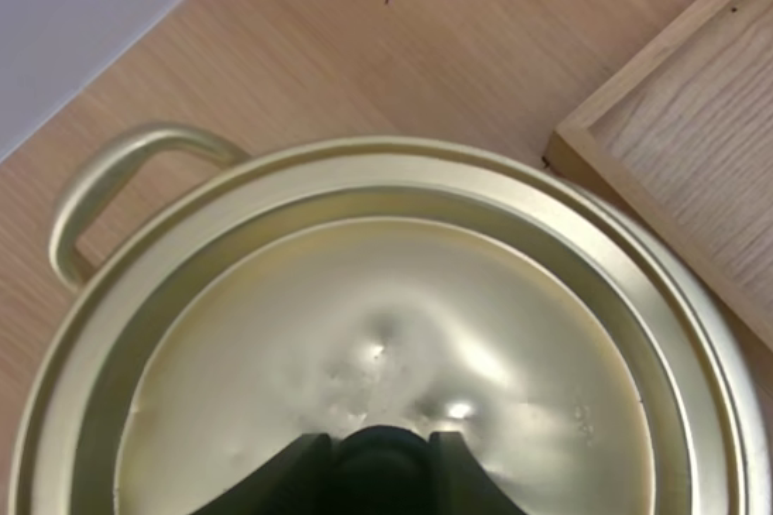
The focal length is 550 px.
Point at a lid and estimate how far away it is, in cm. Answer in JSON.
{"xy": [335, 318], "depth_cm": 14.6}
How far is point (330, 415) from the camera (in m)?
0.147
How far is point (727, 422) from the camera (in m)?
0.133
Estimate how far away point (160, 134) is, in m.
0.122
